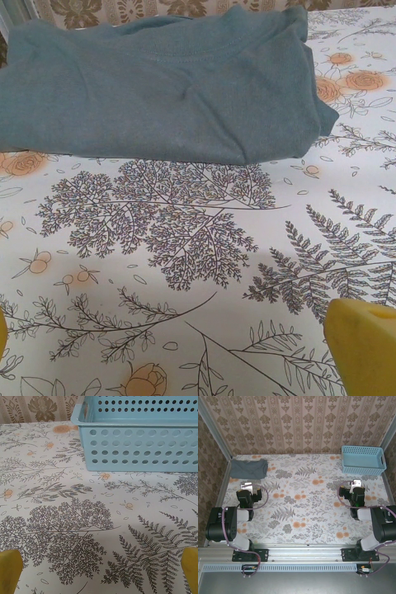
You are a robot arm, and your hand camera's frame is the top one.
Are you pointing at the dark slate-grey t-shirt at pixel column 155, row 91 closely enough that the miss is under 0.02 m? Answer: No
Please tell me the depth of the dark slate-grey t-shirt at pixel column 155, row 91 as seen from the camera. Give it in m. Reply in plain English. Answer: The dark slate-grey t-shirt at pixel column 155, row 91 is at a depth of 0.22 m.
